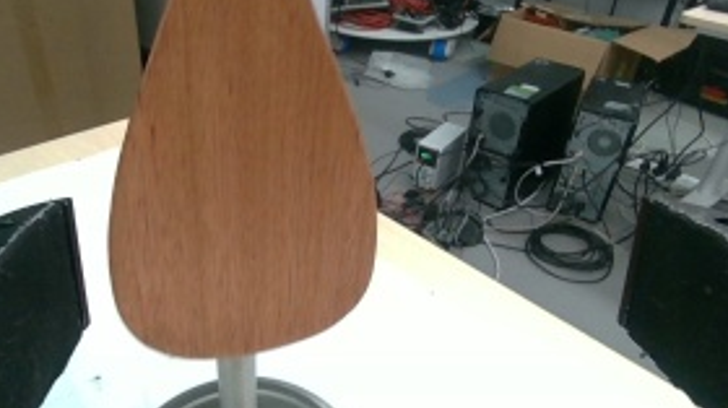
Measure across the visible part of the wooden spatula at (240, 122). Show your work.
Real size ~ 5.6 cm
Endpoints: (131, 122), (354, 122)
Apparent size = 354 - 131 = 223 px
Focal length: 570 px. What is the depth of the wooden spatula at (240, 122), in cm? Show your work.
Distance = focal length * real size / apparent size = 570 * 5.6 / 223 = 14.3 cm
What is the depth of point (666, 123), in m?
2.17
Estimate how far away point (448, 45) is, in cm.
282.9
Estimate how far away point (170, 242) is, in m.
0.15
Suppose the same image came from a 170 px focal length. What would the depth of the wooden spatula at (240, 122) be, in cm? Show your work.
Distance = focal length * real size / apparent size = 170 * 5.6 / 223 = 4.3 cm
